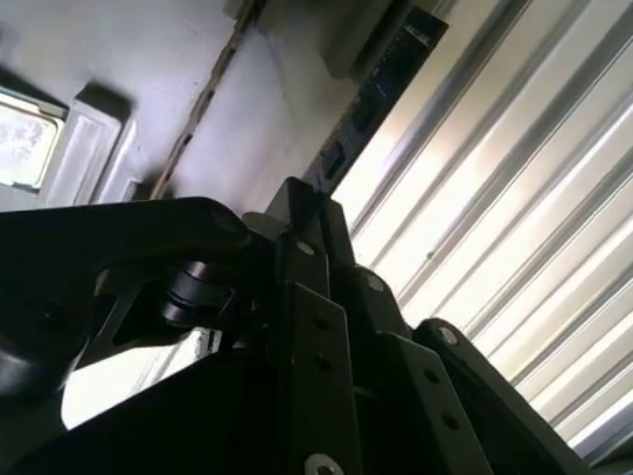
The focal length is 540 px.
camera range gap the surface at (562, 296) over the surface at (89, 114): 7 cm
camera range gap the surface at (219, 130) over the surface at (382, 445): 11 cm
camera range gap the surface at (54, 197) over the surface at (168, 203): 8 cm
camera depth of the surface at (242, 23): 17 cm
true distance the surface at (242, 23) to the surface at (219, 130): 4 cm
